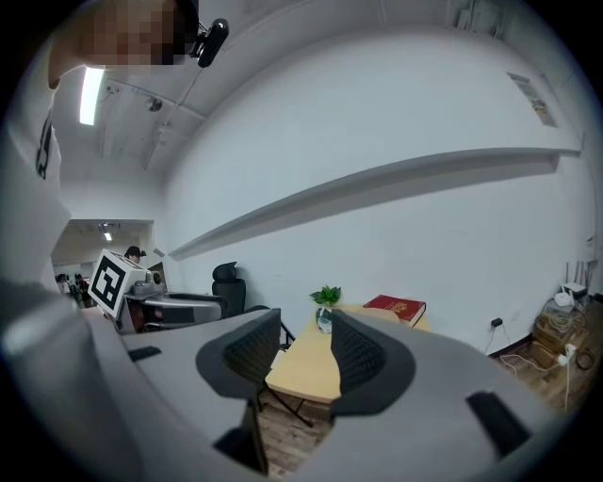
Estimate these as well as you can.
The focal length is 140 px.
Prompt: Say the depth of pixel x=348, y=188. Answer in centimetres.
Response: approximately 84.9 centimetres

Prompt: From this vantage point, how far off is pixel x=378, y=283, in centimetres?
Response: approximately 79.3 centimetres

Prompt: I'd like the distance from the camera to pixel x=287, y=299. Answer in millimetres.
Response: approximately 1071 millimetres

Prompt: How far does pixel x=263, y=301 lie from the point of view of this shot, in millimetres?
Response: approximately 1182 millimetres

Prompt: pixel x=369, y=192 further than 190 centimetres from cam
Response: nope

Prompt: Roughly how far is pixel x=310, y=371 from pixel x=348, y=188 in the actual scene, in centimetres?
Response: approximately 95.1 centimetres

